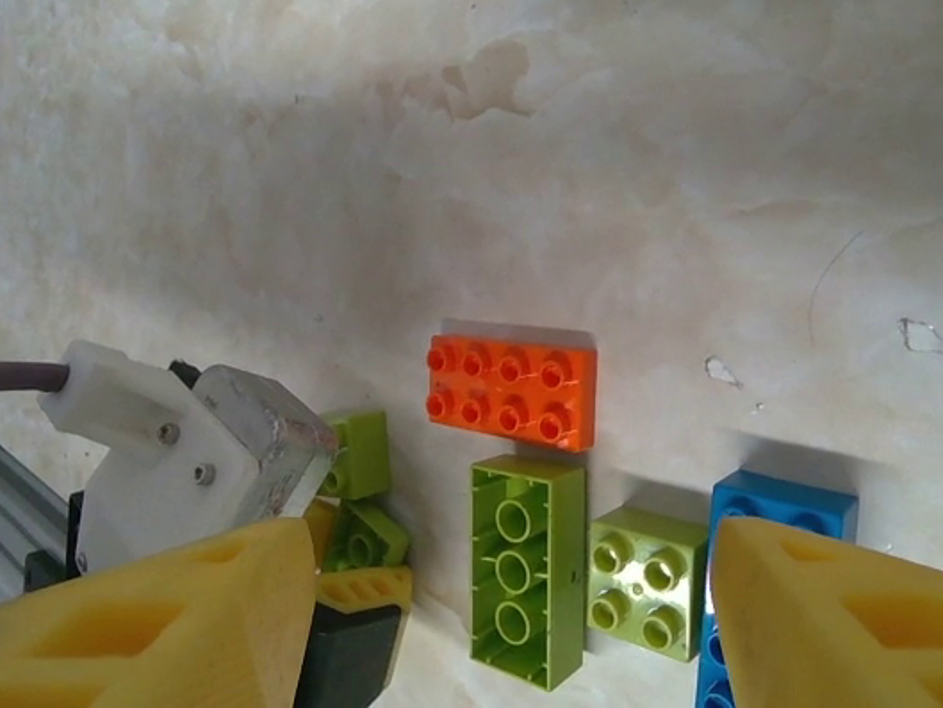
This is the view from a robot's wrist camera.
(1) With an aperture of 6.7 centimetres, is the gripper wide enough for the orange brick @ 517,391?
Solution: Yes.
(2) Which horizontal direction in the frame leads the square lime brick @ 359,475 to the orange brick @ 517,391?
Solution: Right.
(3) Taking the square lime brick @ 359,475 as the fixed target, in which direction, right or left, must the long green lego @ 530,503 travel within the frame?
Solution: Left.
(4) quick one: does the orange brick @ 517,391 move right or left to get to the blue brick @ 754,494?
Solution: Right.
